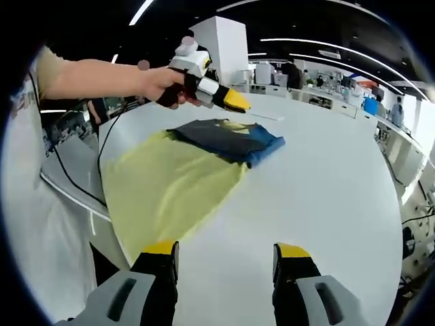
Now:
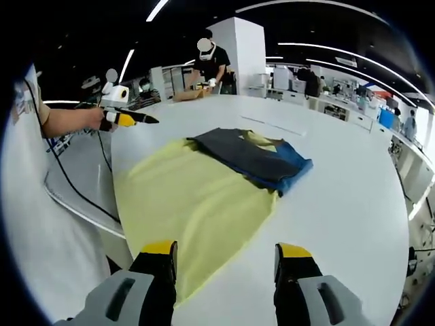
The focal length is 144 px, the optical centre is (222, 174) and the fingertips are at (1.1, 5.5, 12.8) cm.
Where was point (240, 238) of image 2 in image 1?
[209, 204]
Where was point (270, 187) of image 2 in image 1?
[239, 160]
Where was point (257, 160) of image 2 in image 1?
[230, 141]
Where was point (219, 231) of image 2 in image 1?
[191, 200]
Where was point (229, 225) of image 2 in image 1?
[200, 194]
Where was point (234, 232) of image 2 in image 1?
[204, 200]
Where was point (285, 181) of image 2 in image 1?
[254, 155]
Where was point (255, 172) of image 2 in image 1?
[226, 150]
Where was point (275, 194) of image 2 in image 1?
[244, 165]
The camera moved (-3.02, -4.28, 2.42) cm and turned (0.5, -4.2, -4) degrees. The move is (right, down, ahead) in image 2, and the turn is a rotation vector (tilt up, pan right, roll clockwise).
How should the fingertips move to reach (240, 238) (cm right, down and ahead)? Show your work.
Match in image 1: (209, 204)
Lens distortion: too large to triangulate
Depth by eye ≈ 18.2 cm
Right of the camera ≈ 2.4 cm
Down from the camera ≈ 8.8 cm
From the fingertips = (right, down, depth) - fingertips = (2.4, 8.8, 18.2) - (1.1, 5.5, 12.8) = (1.3, 3.3, 5.4) cm
Would closing now pinch that exact spot? no
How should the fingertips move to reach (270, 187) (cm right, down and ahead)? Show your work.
Match in image 1: (239, 160)
Lens distortion: small
Without the rotation = (239, 160) rotated by (-0.5, 4.2, 4) degrees = (251, 163)
Disparity in y = 163 - 187 = -24 px
Pixels from centre = 163 - 174 = -11 px
Depth = (focal length × move down - pixels from centre × move ahead) / disparity = (144 × (-4.28) - (-11) × 2.42) / (-24) = (-616.32 - (-26.62)) / (-24) = -589.7 / (-24) = 24.6 cm
Right of the camera ≈ 8.5 cm
Down from the camera ≈ 2.3 cm
From the fingertips = (right, down, depth) - fingertips = (8.5, 2.3, 24.6) - (1.1, 5.5, 12.8) = (7.4, -3.2, 11.8) cm
Would closing now pinch that exact spot? no
